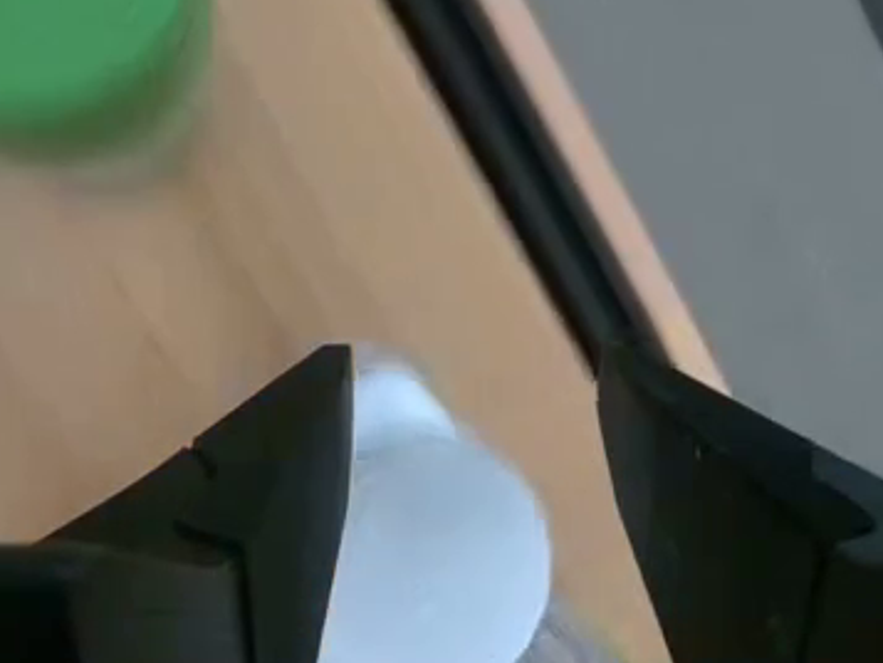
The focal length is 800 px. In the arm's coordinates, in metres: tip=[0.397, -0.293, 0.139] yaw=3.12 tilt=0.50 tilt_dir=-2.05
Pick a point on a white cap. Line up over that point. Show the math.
White cap: pixel (441, 528)
Going straight down, the gripper lands at: (367, 342)
Error right in the picture ≈ -0.005 m (measured in the arm's xy plane; from this camera angle, the point appears right of the landing spot)
Error up in the picture ≈ -0.023 m
Picture right, in the arm's axes = (cos(yaw), sin(yaw)) = (cos(3.12), sin(3.12)) = (-1.000, 0.022)
Picture up, in the arm's axes = (-sin(yaw), cos(yaw)) = (-0.022, -1.000)
Move = error right · picture right + error up · picture up = -0.005 · (-1.000, 0.022) + (-0.023) · (-0.022, -1.000) = (0.006, 0.023) m
Goal = tip + move = (0.397, -0.293) + (0.006, 0.023) = (0.403, -0.270) m
Distance to move = √(0.006² + 0.023²) = 0.024 m
Lined up before the move (within 0.02 m)? 0.024 ≥ 0.02, so no
